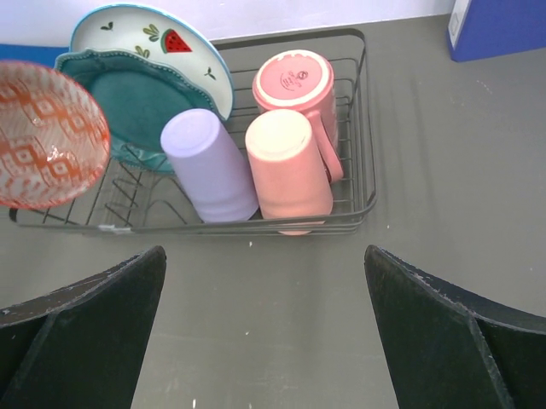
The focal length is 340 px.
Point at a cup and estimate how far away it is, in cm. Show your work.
Pixel: (211, 168)
Edge pixels: (181, 183), (241, 152)
Span in pixels = √((241 − 181)² + (183 − 152)²) = 68 px
Actual span ≈ 7.0 cm
Depth = focal length × actual span ÷ span in pixels = 340 × 7.0 ÷ 68 = 35.0 cm
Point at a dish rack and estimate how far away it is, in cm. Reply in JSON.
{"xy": [133, 199], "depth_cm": 48.9}
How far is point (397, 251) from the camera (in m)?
0.382
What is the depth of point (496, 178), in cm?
39.8
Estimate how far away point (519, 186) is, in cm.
38.8
